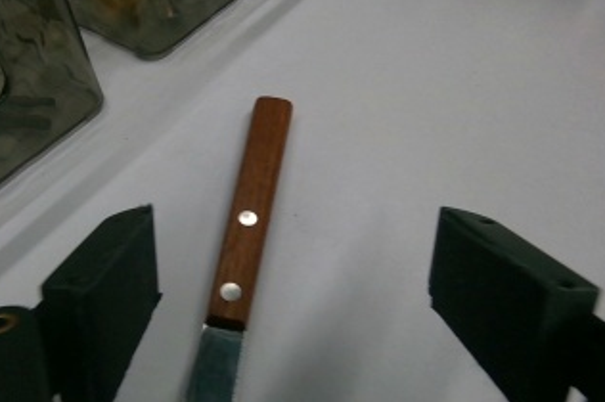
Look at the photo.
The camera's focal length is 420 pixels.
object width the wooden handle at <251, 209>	14 mm
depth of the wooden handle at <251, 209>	146 mm
